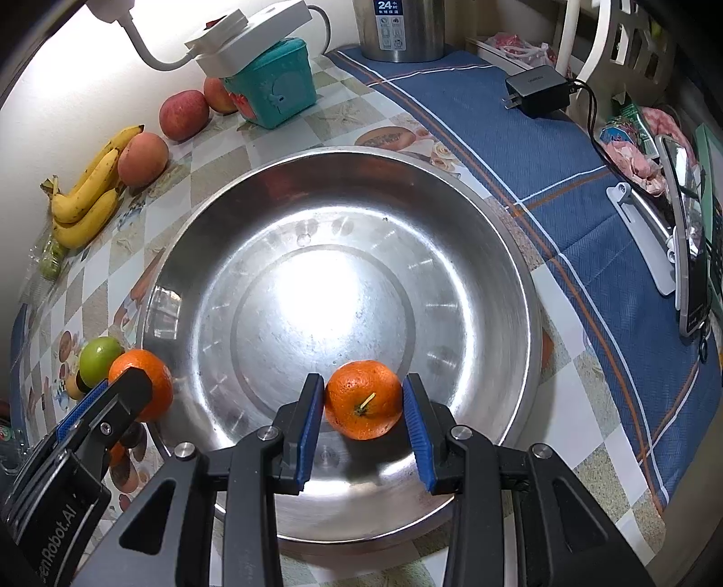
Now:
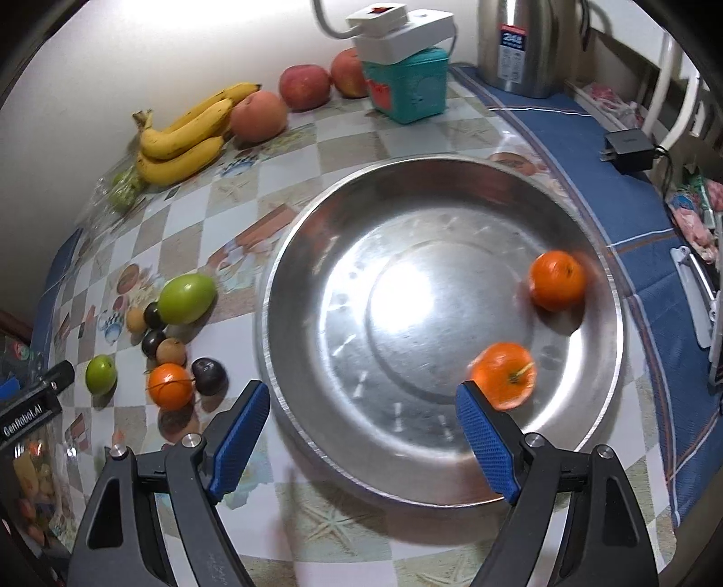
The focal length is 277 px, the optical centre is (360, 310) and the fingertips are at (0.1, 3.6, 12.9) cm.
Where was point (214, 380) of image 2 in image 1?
[131, 434]
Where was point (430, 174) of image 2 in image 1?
[282, 179]
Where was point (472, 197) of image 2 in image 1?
[333, 192]
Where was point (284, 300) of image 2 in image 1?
[159, 351]
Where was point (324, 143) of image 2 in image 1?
[196, 172]
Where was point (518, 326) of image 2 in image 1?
[396, 329]
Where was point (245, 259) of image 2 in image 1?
[138, 313]
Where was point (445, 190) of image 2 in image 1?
[302, 192]
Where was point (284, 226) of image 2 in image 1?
[155, 274]
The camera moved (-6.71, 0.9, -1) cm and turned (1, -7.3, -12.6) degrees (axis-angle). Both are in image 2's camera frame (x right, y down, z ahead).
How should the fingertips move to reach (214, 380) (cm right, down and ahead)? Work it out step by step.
In image 1: (131, 434)
Lens distortion: too large to triangulate
Estimated depth ≈ 16.7 cm
Right of the camera ≈ -10.0 cm
Down from the camera ≈ 4.8 cm
From the fingertips = (right, down, depth) - fingertips = (-10.0, 4.8, 16.7) - (0.1, 3.6, 12.9) = (-10.1, 1.2, 3.8) cm
Between the fingers? no
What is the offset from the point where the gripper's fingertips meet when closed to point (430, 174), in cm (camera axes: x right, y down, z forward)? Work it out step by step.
In image 1: (282, 179)
Lens distortion: too large to triangulate
Estimated depth ≈ 18.8 cm
Right of the camera ≈ 5.4 cm
Down from the camera ≈ -10.4 cm
From the fingertips = (right, down, depth) - fingertips = (5.4, -10.4, 18.8) - (0.1, 3.6, 12.9) = (5.3, -14.0, 5.9) cm
Between the fingers? no
